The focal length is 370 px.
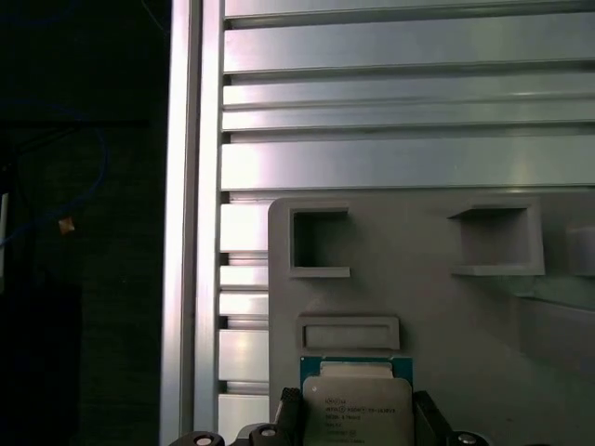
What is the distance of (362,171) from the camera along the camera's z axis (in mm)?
230

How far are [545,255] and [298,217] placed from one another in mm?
145

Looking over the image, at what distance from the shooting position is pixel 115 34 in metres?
1.158

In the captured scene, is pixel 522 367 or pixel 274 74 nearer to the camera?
pixel 522 367

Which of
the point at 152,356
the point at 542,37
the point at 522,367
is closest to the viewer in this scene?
the point at 522,367

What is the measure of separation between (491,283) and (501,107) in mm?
109

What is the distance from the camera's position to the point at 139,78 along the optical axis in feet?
3.728

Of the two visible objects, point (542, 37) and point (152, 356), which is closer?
point (542, 37)

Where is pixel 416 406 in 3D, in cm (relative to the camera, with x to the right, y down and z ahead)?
(4.0, 6.0, 12.3)

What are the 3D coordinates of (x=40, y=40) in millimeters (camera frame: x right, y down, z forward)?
(-837, -609, 1182)

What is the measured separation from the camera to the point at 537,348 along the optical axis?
188mm

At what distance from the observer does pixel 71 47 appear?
3.823 feet

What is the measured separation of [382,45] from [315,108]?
5.9 cm

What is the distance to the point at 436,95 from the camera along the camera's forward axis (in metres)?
0.230

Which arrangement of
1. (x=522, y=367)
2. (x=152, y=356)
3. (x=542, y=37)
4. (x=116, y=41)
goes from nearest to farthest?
1. (x=522, y=367)
2. (x=542, y=37)
3. (x=152, y=356)
4. (x=116, y=41)

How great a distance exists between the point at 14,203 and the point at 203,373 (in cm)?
120.8

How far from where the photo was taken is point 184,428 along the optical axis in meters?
0.226

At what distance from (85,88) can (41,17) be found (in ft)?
1.017

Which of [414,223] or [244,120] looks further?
[244,120]

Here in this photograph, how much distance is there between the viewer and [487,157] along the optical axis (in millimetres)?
224

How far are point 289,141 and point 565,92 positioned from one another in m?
0.173

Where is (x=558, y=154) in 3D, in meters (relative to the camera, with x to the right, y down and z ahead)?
(0.158, -0.044, 0.221)

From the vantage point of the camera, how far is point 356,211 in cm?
22.3
